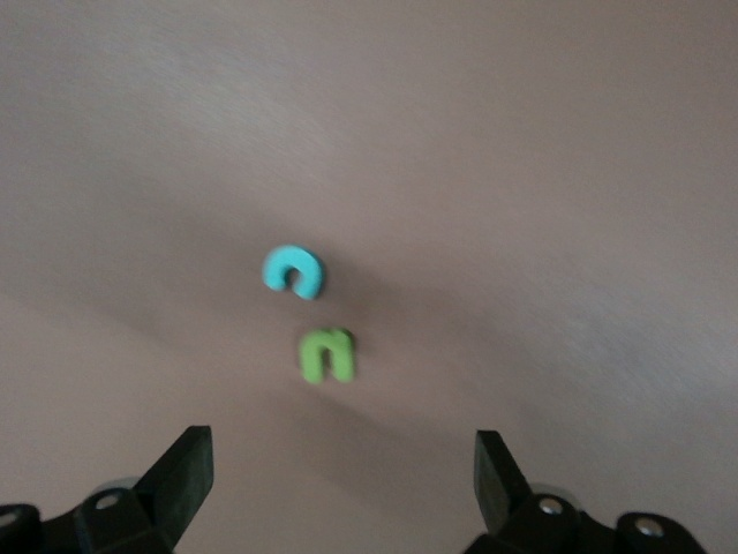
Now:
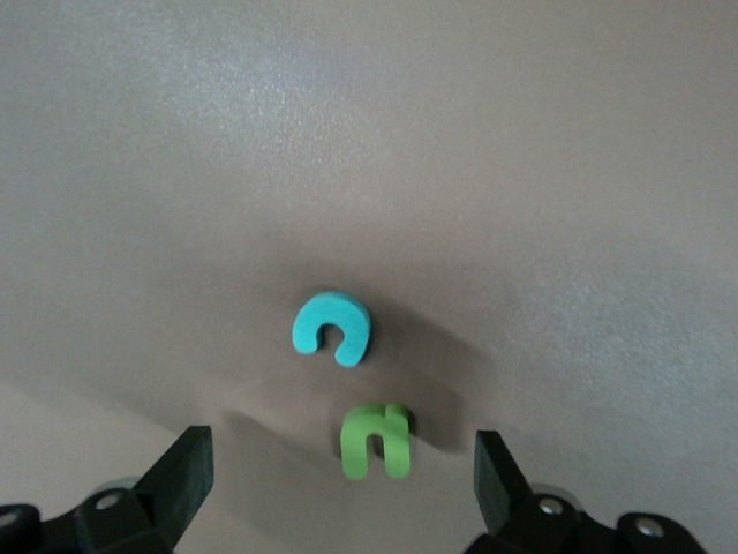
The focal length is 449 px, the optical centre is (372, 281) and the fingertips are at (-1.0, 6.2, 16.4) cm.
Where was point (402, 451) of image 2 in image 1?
[345, 361]
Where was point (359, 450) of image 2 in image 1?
[313, 360]
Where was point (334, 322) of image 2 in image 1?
[294, 265]
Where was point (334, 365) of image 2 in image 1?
[296, 299]
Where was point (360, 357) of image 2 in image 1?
[315, 294]
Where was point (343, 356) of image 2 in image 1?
[301, 291]
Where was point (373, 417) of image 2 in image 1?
[323, 336]
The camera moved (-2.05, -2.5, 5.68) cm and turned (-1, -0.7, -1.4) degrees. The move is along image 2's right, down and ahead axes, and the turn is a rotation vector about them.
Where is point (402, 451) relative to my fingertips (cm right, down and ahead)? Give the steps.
Same point in image 1: (345, 361)
Lens distortion: small
With the camera's turn undone = (345, 361) rotated by (1, 0.7, 1.4) degrees = (349, 352)
Shift in y = 352 - 451 = -99 px
Pixels from centre = 352 - 281 = 71 px
Depth = (focal length * move down - pixels from centre * move ahead) / shift = (449 * (-2.5) - 71 * 5.68) / (-99) = (-1122.5 - 403.28) / (-99) = -1525.78 / (-99) = 15.4 cm
Right of the camera = (x - centre x) * depth / focal length = (402 - 372) * 15.4 / 449 = 1.0 cm
Down from the camera = (y - centre y) * depth / focal length = (451 - 281) * 15.4 / 449 = 5.8 cm
From the fingertips = (right, down, depth) - fingertips = (1.0, 5.8, 15.4) - (-1.0, 6.2, 16.4) = (2.0, -0.4, -1.0) cm
Would the fingertips close on that exact spot? maybe
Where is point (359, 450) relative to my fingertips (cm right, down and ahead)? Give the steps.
Same point in image 1: (313, 360)
Lens distortion: small
With the camera's turn undone = (313, 360) rotated by (1, 0.7, 1.4) degrees = (317, 350)
Shift in y = 350 - 450 = -100 px
Pixels from centre = 350 - 281 = 69 px
Depth = (focal length * move down - pixels from centre * move ahead) / shift = (449 * (-2.5) - 69 * 5.68) / (-100) = (-1122.5 - 391.92) / (-100) = -1514.42 / (-100) = 15.1 cm
Right of the camera = (x - centre x) * depth / focal length = (359 - 372) * 15.1 / 449 = -0.4 cm
Down from the camera = (y - centre y) * depth / focal length = (450 - 281) * 15.1 / 449 = 5.7 cm
From the fingertips = (right, down, depth) - fingertips = (-0.4, 5.7, 15.1) - (-1.0, 6.2, 16.4) = (0.6, -0.5, -1.3) cm
Would the fingertips close on that exact spot? yes
